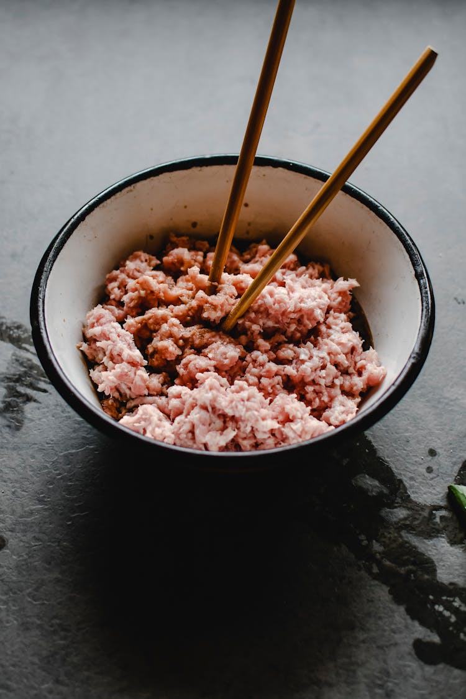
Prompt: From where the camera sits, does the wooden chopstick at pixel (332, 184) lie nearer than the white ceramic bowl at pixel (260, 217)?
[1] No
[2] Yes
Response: [2]

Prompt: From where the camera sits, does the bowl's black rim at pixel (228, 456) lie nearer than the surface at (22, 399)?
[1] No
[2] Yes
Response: [2]

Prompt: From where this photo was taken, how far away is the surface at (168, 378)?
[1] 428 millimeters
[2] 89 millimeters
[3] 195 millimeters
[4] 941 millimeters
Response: [1]

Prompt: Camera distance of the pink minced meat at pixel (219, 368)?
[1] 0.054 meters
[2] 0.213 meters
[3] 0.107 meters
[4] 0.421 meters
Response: [4]

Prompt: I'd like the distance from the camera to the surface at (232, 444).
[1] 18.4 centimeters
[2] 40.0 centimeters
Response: [2]

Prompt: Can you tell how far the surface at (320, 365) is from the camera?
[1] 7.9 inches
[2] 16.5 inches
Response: [2]

